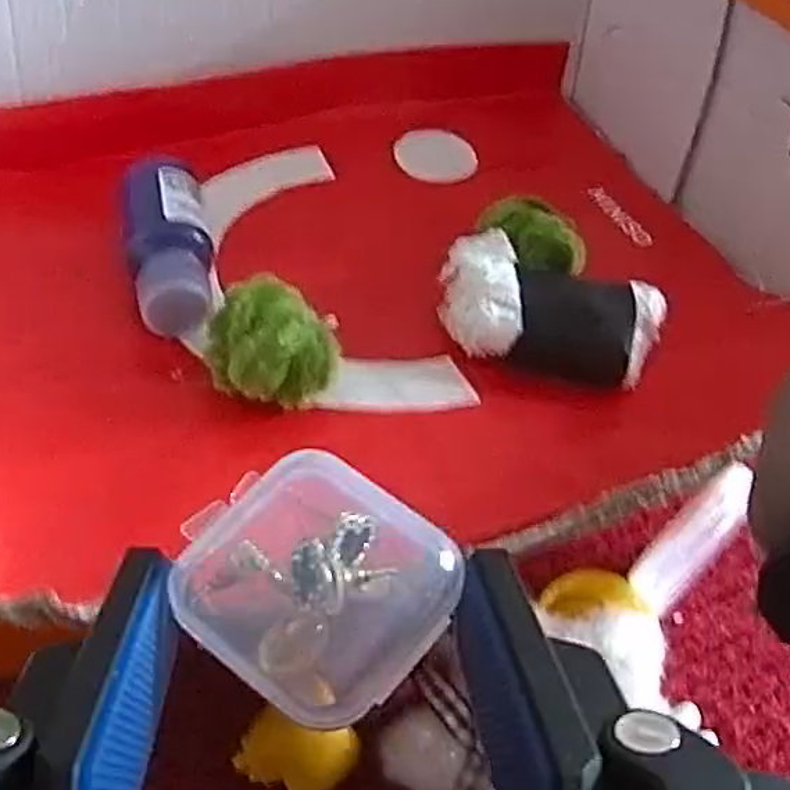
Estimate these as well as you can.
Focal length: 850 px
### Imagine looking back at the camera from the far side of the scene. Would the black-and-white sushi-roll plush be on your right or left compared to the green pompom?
Left

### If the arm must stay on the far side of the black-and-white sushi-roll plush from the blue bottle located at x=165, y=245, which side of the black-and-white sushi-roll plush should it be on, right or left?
Right

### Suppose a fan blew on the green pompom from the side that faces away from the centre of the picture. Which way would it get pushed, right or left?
Right

